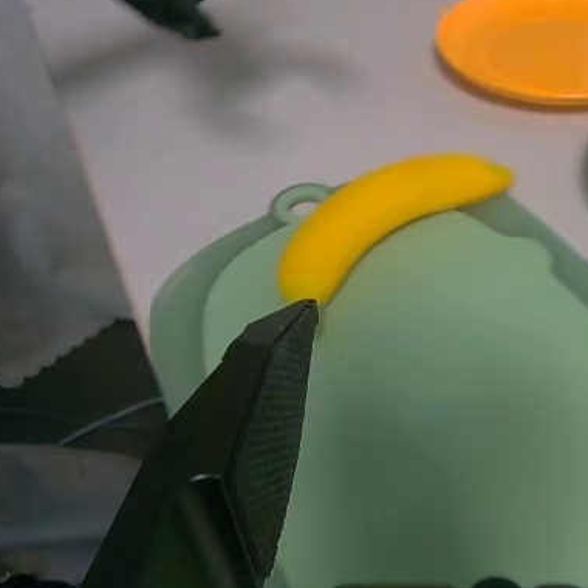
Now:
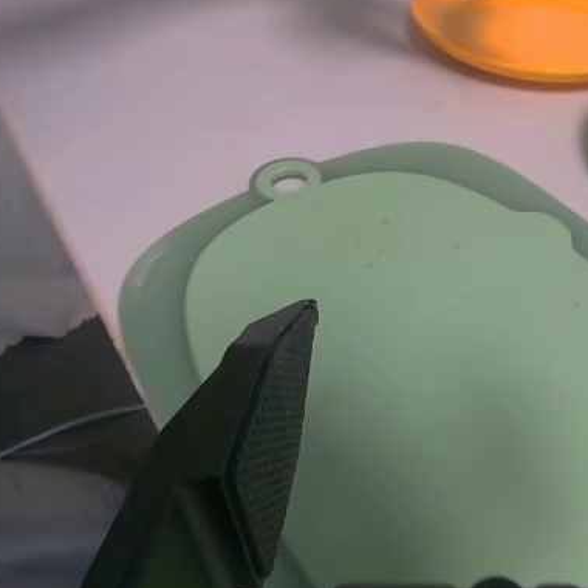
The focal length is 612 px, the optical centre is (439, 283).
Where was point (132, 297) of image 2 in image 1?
[161, 312]
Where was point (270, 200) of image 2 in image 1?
[286, 223]
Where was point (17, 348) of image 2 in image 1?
[111, 330]
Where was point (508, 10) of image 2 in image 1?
[531, 29]
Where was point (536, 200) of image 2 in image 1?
[525, 225]
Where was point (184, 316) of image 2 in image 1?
[202, 329]
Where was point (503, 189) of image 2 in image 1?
[497, 214]
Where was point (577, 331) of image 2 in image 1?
[541, 355]
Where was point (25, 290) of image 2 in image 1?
[114, 279]
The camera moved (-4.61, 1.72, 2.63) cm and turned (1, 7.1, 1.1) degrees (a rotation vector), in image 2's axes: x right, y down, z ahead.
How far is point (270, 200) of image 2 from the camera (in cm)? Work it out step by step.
In image 1: (286, 223)
Lens distortion: small
With the camera's turn undone = (286, 223) rotated by (-1, -7.1, -1.1) degrees = (202, 235)
Disparity in x = 202 − 270 = -68 px
Pixels from centre = 202 − 439 = -237 px
Depth = (focal length × move right − pixels from centre × move ahead) ÷ disparity = (612 × (-4.61) − (-237) × 2.63) ÷ (-68) = (-2821.32 − (-623.31)) ÷ (-68) = -2198.01 ÷ (-68) = 32.3 cm
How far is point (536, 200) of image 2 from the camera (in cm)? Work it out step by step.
In image 1: (525, 225)
Lens distortion: small
With the camera's turn undone = (525, 225) rotated by (-1, -7.1, -1.1) degrees = (448, 235)
Disparity in x = 448 − 536 = -88 px
Pixels from centre = 448 − 439 = 9 px
Depth = (focal length × move right − pixels from centre × move ahead) ÷ disparity = (612 × (-4.61) − 9 × 2.63) ÷ (-88) = (-2821.32 − 23.67) ÷ (-88) = -2844.99 ÷ (-88) = 32.3 cm
